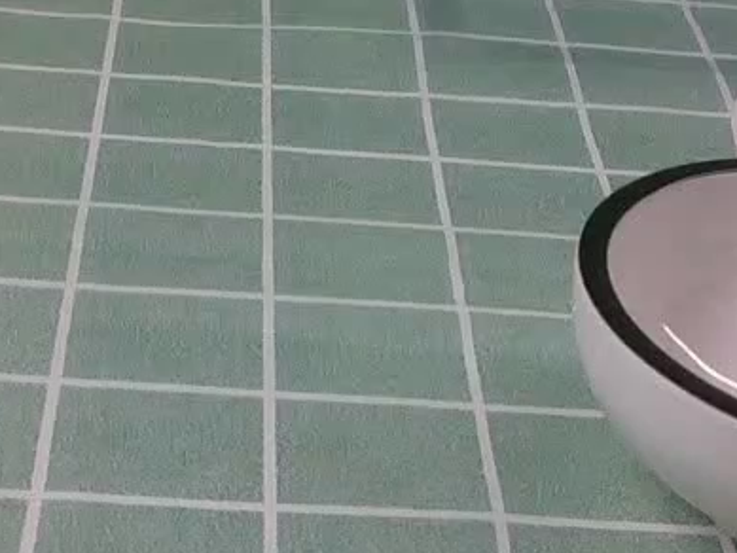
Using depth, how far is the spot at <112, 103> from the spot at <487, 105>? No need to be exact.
~11 cm
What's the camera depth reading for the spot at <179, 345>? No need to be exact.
~39 cm
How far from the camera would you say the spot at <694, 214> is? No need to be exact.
~38 cm
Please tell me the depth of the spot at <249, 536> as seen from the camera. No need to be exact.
~34 cm
